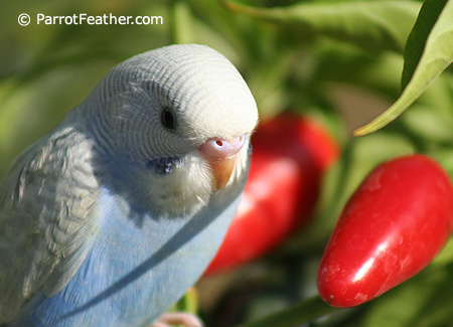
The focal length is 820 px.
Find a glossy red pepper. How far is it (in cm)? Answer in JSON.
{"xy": [277, 188], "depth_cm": 16.5}
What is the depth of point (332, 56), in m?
0.170
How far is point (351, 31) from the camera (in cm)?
13.0
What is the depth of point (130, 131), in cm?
10.9
